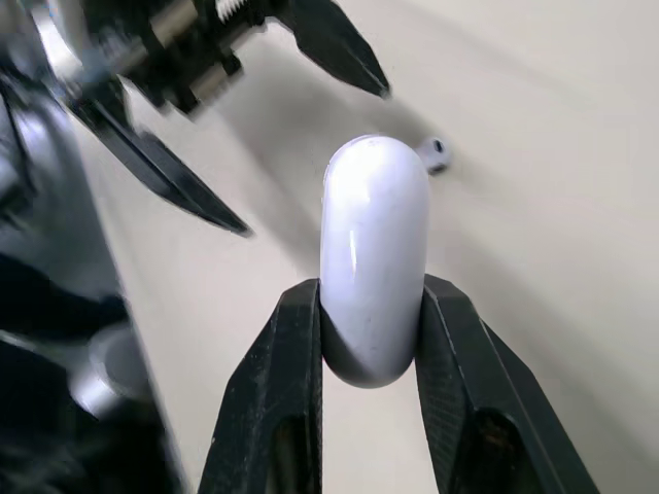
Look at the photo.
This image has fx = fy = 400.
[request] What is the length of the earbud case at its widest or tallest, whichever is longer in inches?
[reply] 1.9 in.
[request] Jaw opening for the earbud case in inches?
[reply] 0.8 in.
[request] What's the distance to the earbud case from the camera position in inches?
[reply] 2.9 in.
